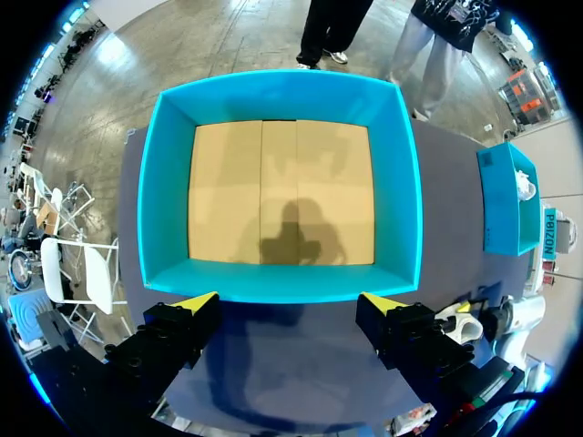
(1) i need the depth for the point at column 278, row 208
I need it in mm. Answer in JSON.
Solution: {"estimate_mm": 338}
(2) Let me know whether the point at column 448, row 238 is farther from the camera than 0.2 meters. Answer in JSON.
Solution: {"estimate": true}
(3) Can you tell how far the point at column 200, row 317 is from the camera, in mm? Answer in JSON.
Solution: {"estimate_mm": 80}
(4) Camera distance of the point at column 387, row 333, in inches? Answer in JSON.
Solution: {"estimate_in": 2.5}
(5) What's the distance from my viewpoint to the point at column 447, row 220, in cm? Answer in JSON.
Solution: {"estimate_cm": 34.6}
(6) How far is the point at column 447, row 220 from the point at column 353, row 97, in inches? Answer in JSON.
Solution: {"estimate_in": 13.7}
